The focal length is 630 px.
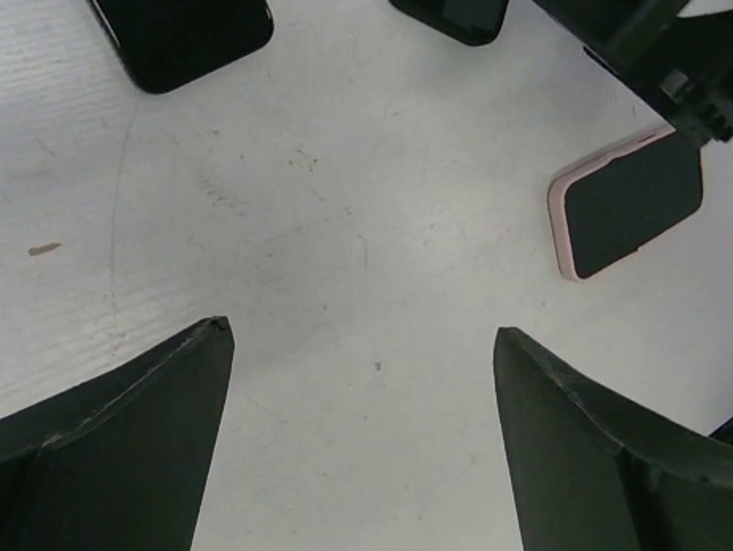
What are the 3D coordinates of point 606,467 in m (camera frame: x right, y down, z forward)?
(0.029, 0.023, 0.074)

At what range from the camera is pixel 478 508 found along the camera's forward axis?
16.90 inches

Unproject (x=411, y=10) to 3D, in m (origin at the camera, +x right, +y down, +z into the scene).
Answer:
(0.024, -0.139, 0.323)

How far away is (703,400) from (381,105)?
1.357ft

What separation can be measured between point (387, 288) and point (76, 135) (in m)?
0.176

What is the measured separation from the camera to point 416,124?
0.345 metres

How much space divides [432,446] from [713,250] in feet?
0.983

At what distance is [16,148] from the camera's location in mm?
255

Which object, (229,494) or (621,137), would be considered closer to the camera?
(229,494)

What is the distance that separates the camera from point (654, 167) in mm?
435

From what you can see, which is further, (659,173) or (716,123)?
(659,173)

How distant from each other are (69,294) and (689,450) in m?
0.263

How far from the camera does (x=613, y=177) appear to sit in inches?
16.34

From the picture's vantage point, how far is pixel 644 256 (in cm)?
46.4

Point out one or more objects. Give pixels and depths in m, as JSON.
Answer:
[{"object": "pink case", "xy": [559, 215], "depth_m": 0.402}]

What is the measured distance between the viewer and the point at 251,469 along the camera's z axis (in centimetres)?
33.7

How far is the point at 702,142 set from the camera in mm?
281

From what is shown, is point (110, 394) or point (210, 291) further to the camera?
point (210, 291)
